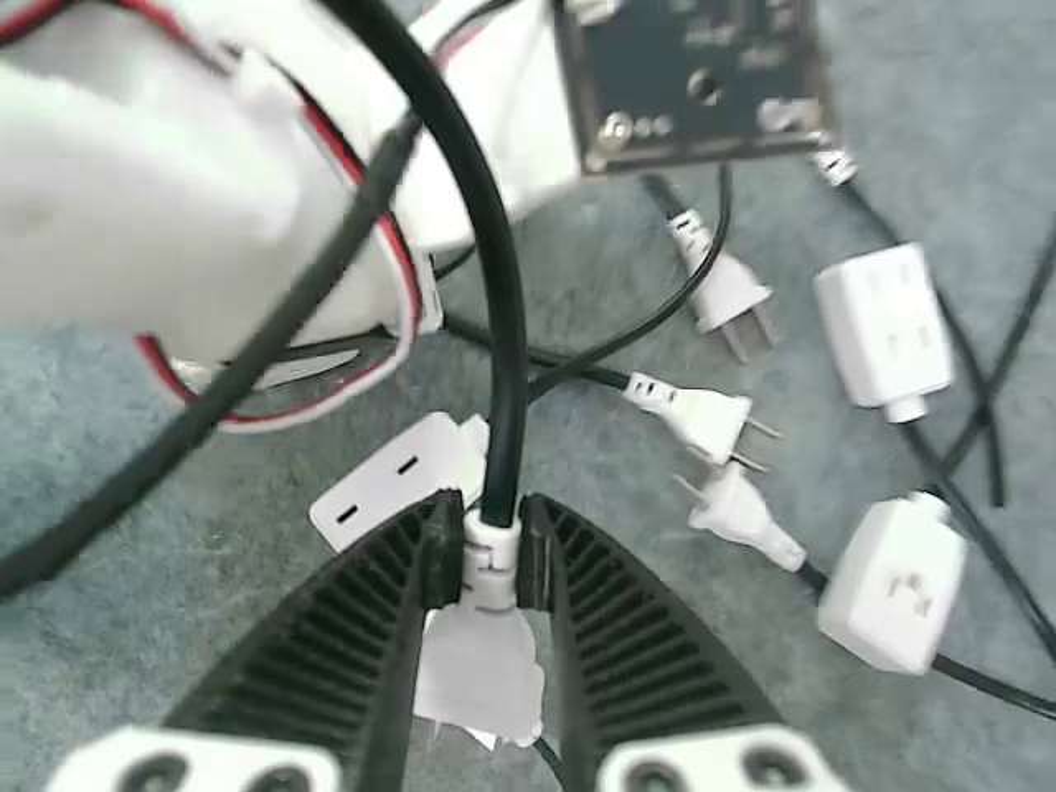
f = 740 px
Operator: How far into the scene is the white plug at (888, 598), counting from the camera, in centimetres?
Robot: 23.0 cm
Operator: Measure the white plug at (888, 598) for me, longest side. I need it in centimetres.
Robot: 5.8 cm
